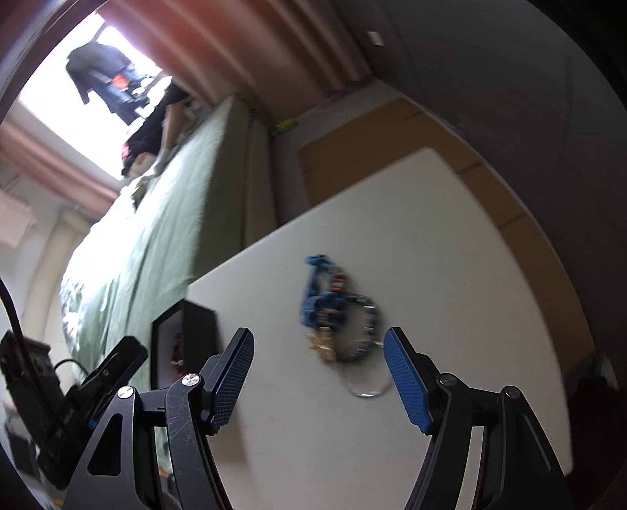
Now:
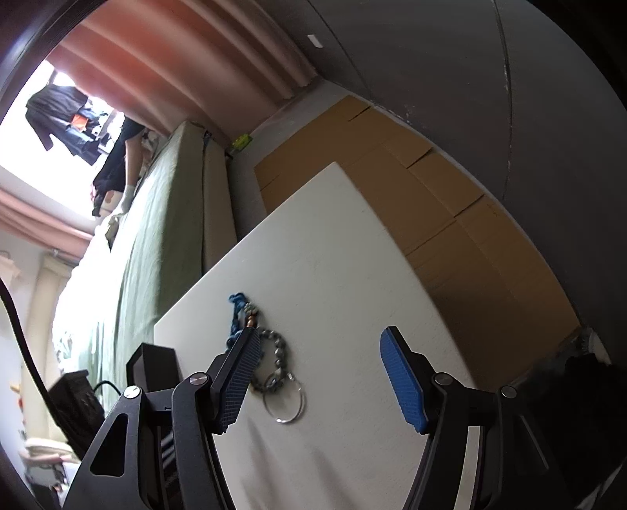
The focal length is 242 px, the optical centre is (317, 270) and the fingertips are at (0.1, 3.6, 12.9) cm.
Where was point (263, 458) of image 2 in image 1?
[330, 436]
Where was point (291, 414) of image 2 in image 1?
[374, 388]
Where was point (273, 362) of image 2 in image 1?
[360, 329]
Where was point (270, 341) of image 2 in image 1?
[358, 305]
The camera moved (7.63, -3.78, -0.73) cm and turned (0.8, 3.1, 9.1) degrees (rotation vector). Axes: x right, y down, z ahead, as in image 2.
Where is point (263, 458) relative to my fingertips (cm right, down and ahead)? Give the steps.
Match in image 1: (330, 436)
Lens distortion: too large to triangulate
Depth ≈ 18.4 cm
Right of the camera ≈ -5.4 cm
Down from the camera ≈ 18.9 cm
Offset = (right, down, depth) - fingertips = (-5.4, 18.9, 18.4) - (0.1, 3.6, 12.9) = (-5.5, 15.3, 5.5) cm
Is that point where the fingertips would close? no
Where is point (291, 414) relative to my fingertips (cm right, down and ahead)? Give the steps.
Match in image 1: (374, 388)
Lens distortion: too large to triangulate
Depth ≈ 18.8 cm
Right of the camera ≈ -2.3 cm
Down from the camera ≈ 12.9 cm
Offset = (right, down, depth) - fingertips = (-2.3, 12.9, 18.8) - (0.1, 3.6, 12.9) = (-2.4, 9.3, 5.9) cm
Is that point where the fingertips would close? no
